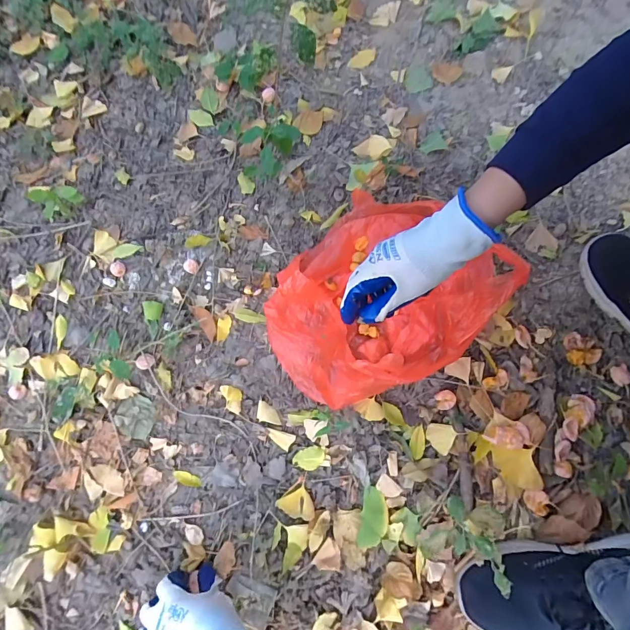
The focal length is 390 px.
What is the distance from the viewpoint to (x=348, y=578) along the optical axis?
485 mm

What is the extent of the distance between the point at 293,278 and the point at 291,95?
1.296 feet

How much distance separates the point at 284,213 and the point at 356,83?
0.290m

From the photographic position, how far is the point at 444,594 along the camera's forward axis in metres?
0.468

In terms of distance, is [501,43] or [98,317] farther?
[501,43]

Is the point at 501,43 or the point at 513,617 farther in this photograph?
the point at 501,43

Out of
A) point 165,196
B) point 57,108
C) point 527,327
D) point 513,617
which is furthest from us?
point 57,108

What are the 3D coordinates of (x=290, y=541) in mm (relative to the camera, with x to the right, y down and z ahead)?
(-31, 286, 487)

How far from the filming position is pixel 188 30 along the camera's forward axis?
2.455 ft

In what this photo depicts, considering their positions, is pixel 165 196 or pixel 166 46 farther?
pixel 166 46

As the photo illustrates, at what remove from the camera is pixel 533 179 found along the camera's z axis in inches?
13.94

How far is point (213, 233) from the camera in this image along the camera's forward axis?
23.66 inches

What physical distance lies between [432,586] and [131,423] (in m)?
0.444

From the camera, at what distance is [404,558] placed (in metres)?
0.491

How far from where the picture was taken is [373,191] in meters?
0.609

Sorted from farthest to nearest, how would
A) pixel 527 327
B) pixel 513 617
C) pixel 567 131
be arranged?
pixel 527 327 > pixel 513 617 > pixel 567 131

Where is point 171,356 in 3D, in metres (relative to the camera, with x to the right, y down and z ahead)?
(-0.206, 0.059, 0.555)

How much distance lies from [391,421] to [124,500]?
37.2cm

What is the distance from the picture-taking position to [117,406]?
0.547 m

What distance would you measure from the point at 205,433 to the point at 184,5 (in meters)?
0.821

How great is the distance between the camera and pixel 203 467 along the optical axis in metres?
0.520

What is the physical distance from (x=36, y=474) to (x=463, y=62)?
91.3cm

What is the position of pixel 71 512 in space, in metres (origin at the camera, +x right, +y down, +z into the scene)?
(-0.321, 0.260, 0.508)
